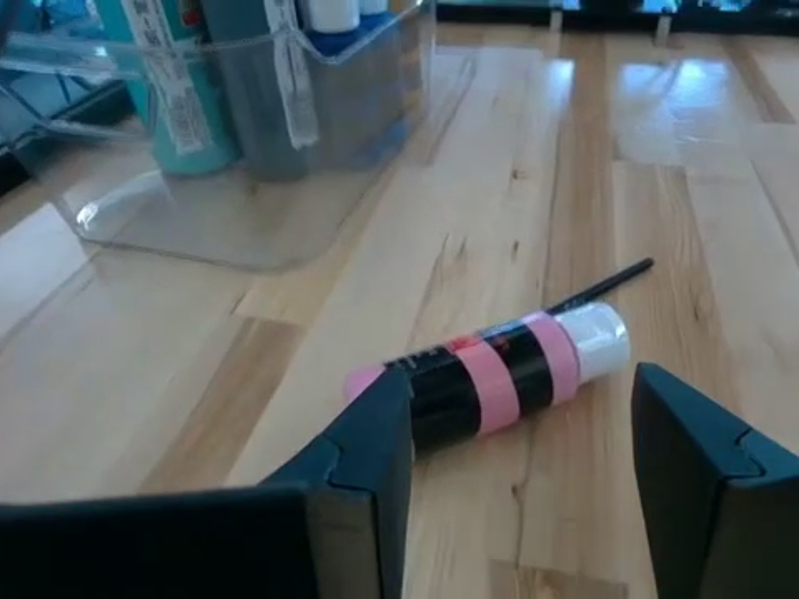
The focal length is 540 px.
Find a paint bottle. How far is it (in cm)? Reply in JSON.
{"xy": [506, 371], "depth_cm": 17.9}
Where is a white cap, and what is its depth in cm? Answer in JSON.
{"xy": [595, 325], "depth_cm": 19.7}
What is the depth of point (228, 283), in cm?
25.9
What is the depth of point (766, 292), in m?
0.248
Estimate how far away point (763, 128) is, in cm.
37.5
